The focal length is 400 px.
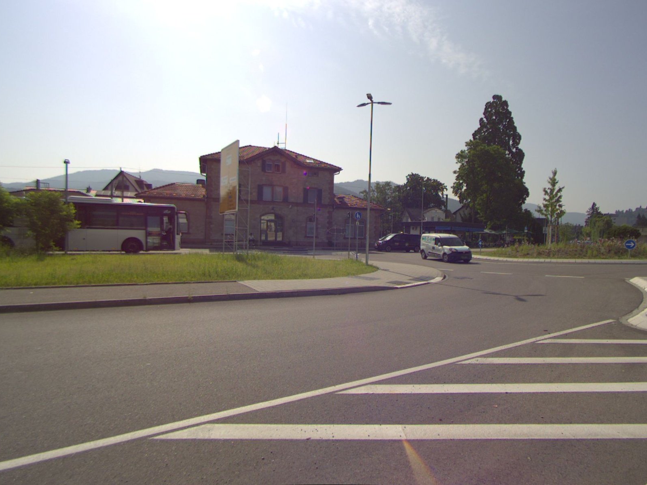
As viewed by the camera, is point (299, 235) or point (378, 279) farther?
point (299, 235)

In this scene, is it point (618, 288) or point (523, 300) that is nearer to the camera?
point (523, 300)

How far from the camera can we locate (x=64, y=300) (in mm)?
8613

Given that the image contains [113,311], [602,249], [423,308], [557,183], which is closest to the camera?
[113,311]

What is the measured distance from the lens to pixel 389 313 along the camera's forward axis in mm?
8288

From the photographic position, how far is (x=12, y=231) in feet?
69.0

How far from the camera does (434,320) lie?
7611 mm

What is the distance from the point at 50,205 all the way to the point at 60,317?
1409 centimetres

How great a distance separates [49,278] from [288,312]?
6.86 m

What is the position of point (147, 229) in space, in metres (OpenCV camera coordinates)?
(-10.36, -0.73, 23.76)

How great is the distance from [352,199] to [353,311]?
128ft

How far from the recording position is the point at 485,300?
396 inches

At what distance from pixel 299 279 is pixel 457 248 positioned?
16.4 meters

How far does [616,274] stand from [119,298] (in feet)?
59.8

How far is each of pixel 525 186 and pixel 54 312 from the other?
84.5m

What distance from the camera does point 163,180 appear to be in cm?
4263

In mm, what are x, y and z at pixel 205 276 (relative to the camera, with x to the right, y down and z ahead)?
(-3692, 1017, 12555)

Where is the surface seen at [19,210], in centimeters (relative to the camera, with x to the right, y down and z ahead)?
(-1365, -139, 1827)

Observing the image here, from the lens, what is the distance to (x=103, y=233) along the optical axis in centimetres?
2292

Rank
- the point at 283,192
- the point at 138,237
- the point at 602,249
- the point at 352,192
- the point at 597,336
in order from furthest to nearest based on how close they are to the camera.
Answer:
1. the point at 352,192
2. the point at 283,192
3. the point at 602,249
4. the point at 138,237
5. the point at 597,336

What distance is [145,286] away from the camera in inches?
409

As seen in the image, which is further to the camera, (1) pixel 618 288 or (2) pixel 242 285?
(1) pixel 618 288

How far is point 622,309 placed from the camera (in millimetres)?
8848
